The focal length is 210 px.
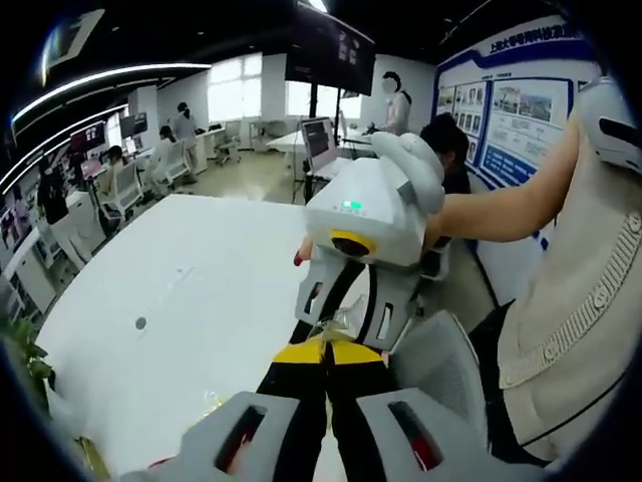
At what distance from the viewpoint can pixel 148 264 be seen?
0.535 m

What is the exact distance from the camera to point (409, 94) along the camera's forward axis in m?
3.408

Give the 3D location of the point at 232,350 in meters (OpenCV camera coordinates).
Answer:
(-0.192, 0.227, 0.368)

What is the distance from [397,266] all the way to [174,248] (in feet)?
2.460

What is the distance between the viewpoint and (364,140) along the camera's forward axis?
1663mm

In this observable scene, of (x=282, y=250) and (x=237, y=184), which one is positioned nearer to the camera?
(x=282, y=250)

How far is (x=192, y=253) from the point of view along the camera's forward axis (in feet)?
1.967

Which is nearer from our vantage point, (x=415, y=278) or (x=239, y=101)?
(x=415, y=278)

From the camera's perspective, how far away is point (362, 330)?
0.145 meters

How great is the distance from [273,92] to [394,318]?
5292 millimetres

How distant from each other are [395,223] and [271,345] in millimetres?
394

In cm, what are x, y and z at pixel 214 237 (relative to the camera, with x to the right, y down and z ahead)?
(-38.9, -1.3, 67.4)

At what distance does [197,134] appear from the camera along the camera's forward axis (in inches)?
142.22

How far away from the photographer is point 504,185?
4.493 ft

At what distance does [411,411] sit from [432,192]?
9.8cm

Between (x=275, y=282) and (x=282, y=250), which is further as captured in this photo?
(x=282, y=250)

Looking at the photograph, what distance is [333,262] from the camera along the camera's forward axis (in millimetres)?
163

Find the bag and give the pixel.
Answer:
[337,323]
